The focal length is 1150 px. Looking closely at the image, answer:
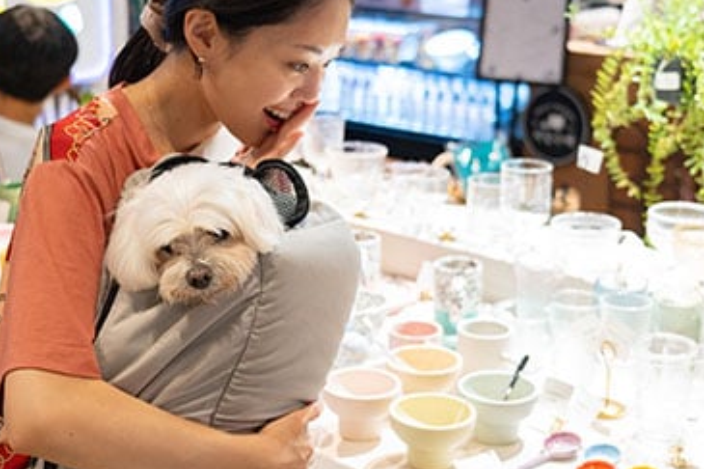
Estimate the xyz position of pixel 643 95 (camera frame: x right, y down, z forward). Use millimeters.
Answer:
(703, -335, 2783)

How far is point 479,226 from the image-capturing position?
2.66 meters

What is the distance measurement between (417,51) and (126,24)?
4.57ft

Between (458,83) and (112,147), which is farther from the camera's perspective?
(458,83)

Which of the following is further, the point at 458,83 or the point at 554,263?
the point at 458,83

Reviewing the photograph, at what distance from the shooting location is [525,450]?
191 centimetres

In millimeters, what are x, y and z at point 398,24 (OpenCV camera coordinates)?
(213, -967, 5293)

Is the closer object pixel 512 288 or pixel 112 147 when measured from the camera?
pixel 112 147

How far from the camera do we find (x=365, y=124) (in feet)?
17.8

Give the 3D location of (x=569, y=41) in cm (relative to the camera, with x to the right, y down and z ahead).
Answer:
(85, -76, 451)

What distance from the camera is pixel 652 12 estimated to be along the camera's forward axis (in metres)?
2.87

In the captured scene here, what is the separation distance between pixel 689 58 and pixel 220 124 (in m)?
1.61

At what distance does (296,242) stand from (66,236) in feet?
0.82

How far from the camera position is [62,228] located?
1.26 metres

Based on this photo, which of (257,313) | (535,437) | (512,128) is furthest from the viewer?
(512,128)

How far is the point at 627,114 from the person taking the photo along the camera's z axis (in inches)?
111

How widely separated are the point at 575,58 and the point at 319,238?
10.7 ft

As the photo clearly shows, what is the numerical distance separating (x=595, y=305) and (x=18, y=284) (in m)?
1.20

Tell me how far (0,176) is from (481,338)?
158cm

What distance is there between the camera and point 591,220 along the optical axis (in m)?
2.46

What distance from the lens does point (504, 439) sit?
192 cm

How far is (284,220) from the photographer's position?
1.30 metres

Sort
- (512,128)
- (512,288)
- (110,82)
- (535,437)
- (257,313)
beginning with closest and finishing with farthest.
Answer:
(257,313) → (110,82) → (535,437) → (512,288) → (512,128)
